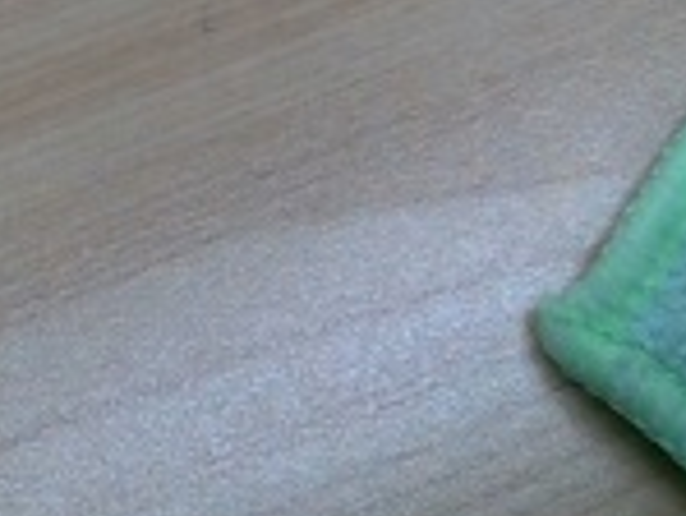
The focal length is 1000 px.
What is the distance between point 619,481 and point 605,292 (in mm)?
18

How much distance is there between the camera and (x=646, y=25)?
4.77 inches

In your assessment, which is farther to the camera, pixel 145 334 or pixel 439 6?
pixel 439 6

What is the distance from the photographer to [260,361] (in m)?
0.099

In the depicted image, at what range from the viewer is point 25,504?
0.091 m

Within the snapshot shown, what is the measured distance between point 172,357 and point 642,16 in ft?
0.225

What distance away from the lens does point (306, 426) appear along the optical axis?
9.7 centimetres

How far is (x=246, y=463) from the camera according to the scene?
0.312 ft

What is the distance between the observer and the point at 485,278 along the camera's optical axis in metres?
0.106

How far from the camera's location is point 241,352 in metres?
0.099

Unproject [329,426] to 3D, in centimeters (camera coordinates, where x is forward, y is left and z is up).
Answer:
(9.8, 0.2, -1.6)

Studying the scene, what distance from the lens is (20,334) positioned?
0.097 m

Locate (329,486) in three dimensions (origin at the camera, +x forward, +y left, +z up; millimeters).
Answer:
(95, 2, -22)

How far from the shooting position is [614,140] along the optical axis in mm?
114

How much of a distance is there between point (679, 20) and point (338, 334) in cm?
5.7

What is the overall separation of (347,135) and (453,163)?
0.47 inches

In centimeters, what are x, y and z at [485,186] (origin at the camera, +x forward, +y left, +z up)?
(11.0, -1.5, 0.8)

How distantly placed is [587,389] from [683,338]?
0.011m

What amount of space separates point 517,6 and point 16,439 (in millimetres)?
75
